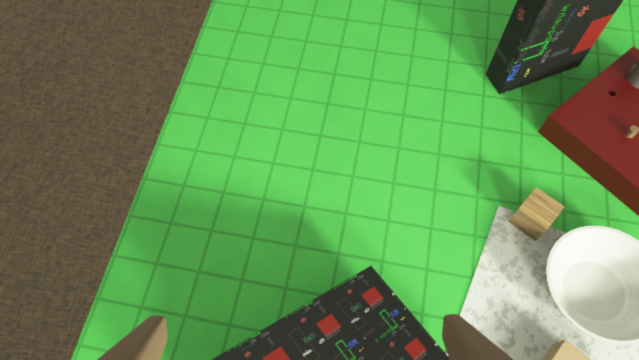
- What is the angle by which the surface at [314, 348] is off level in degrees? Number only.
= 29
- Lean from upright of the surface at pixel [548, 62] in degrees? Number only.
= 0
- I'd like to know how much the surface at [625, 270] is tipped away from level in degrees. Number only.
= 42
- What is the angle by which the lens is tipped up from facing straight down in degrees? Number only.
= 27
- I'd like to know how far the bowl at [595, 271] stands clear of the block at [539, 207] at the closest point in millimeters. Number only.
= 13
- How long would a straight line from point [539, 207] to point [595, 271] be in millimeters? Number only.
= 83
